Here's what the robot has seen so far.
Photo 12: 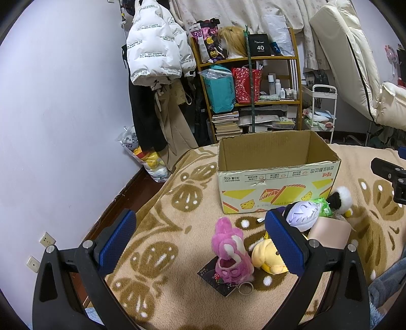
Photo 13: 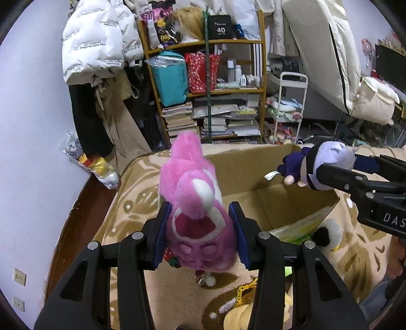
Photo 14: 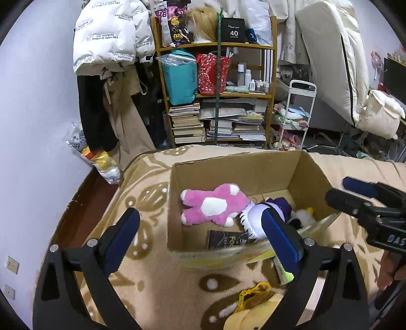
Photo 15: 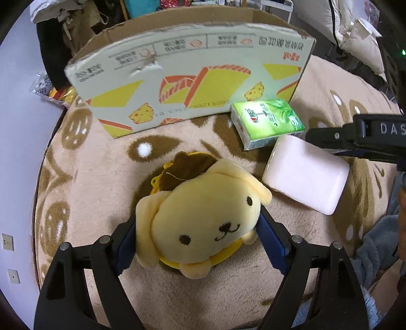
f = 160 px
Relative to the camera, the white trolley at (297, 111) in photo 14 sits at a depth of 32.1 inches.
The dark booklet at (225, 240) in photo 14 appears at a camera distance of 8.7 inches.
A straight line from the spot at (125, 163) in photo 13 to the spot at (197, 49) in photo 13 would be 34.0 inches long.
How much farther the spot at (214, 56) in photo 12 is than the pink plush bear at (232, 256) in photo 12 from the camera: 26.4 inches.
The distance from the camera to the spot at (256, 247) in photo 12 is 8.7 inches.
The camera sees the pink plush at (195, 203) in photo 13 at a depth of 3.2 inches.
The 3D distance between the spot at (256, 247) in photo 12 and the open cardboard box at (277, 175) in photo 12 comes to 4.9 inches.
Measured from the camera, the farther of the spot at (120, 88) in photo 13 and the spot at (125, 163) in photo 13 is the spot at (125, 163) in photo 13.
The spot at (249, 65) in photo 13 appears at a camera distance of 37.1 inches.
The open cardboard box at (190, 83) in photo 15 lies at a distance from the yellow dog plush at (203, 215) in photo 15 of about 4.5 inches.
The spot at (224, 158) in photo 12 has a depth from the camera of 15.7 inches.
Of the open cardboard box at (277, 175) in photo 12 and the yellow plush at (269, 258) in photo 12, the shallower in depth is the yellow plush.
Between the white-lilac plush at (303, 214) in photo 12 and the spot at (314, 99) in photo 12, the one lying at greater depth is the spot at (314, 99) in photo 12.
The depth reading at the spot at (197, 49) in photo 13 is 28.4 inches.
